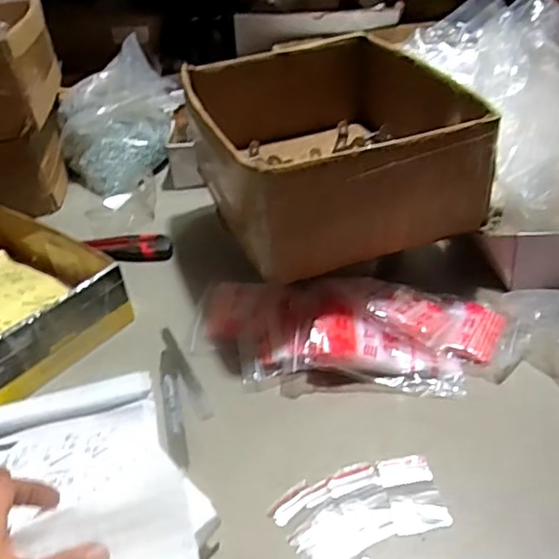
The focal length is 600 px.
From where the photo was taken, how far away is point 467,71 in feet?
2.322

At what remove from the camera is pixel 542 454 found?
466 mm

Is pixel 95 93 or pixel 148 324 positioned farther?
pixel 95 93

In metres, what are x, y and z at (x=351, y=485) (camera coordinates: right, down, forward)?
(0.056, 0.159, 0.462)

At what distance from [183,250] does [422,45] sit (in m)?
0.412

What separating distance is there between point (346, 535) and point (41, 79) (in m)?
0.702

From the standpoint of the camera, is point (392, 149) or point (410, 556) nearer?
point (410, 556)

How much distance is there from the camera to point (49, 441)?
0.506 meters

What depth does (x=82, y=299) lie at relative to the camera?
0.579 meters

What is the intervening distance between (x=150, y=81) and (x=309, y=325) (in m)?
0.550

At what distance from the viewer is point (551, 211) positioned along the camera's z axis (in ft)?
2.072

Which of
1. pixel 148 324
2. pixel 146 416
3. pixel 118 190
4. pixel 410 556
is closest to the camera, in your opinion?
pixel 410 556

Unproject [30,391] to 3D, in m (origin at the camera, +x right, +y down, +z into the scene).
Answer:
(-0.236, 0.106, 0.565)

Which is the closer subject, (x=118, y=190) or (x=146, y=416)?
(x=146, y=416)

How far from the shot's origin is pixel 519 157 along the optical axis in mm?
572

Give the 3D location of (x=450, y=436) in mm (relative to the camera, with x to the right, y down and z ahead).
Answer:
(142, 130, 495)

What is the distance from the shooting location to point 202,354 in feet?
1.936

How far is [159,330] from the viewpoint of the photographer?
62.2 cm

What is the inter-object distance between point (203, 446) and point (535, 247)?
0.371 metres

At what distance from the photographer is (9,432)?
0.518m

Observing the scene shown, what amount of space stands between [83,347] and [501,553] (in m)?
0.415

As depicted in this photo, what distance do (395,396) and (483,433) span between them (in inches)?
3.08

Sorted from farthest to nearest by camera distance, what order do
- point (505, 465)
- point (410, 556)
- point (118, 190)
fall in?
point (118, 190) → point (505, 465) → point (410, 556)
